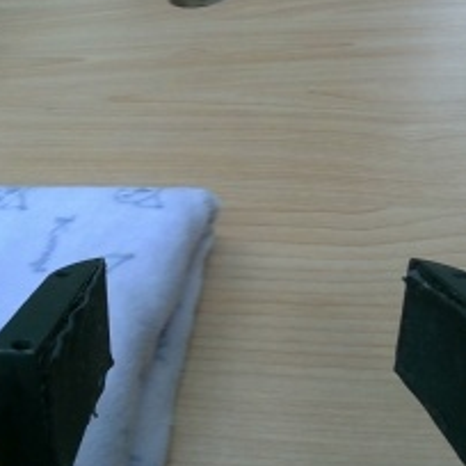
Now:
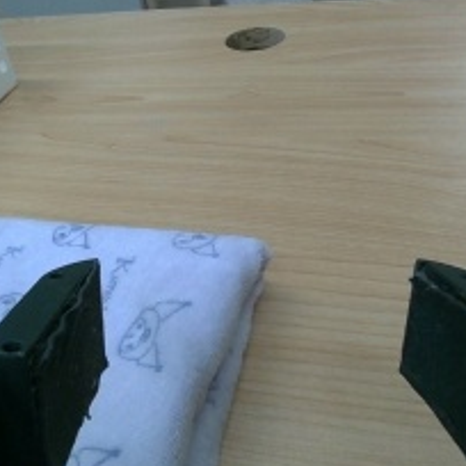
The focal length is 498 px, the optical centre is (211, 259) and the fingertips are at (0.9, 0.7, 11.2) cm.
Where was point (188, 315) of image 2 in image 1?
[131, 267]
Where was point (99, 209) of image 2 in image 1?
[38, 171]
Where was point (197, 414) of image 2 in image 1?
[145, 370]
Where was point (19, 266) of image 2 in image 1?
out of view
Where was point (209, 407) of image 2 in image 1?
[159, 364]
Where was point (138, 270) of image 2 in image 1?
[78, 228]
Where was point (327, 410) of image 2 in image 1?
[284, 360]
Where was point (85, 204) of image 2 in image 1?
[24, 168]
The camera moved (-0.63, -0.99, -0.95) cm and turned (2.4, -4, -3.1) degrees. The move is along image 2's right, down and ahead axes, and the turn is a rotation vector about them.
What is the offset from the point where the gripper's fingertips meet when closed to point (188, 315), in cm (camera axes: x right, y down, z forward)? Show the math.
Same point in image 1: (131, 267)
Lens distortion: small
Without the rotation = (131, 267) rotated by (-2.4, 4, 3.1) degrees = (165, 284)
Shift in y = 284 − 315 = -31 px
Pixels from centre = 284 − 259 = 25 px
Depth = (focal length × move down − pixels from centre × move ahead) ÷ shift = (498 × (-0.99) − 25 × (-0.95)) ÷ (-31) = (-493.02 − (-23.75)) ÷ (-31) = -469.27 ÷ (-31) = 15.1 cm
Right of the camera = (x − centre x) × depth ÷ focal length = (188 − 211) × 15.1 ÷ 498 = -0.7 cm
Down from the camera = (y − centre y) × depth ÷ focal length = (315 − 259) × 15.1 ÷ 498 = 1.7 cm
Offset = (right, down, depth) − fingertips = (-0.7, 1.7, 15.1) − (0.9, 0.7, 11.2) = (-1.6, 1.0, 3.9) cm
Would the fingertips close on that exact spot? no
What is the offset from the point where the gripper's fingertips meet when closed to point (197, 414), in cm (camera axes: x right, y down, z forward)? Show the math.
Same point in image 1: (145, 370)
Lens distortion: small
Without the rotation = (145, 370) rotated by (-2.4, 4, 3.1) degrees = (173, 388)
Shift in y = 388 − 414 = -26 px
Pixels from centre = 388 − 259 = 129 px
Depth = (focal length × move down − pixels from centre × move ahead) ÷ shift = (498 × (-0.99) − 129 × (-0.95)) ÷ (-26) = (-493.02 − (-122.55)) ÷ (-26) = -370.47 ÷ (-26) = 14.2 cm
Right of the camera = (x − centre x) × depth ÷ focal length = (197 − 211) × 14.2 ÷ 498 = -0.4 cm
Down from the camera = (y − centre y) × depth ÷ focal length = (414 − 259) × 14.2 ÷ 498 = 4.4 cm
Offset = (right, down, depth) − fingertips = (-0.4, 4.4, 14.2) − (0.9, 0.7, 11.2) = (-1.3, 3.7, 3.0) cm
Would the fingertips close on that exact spot? no
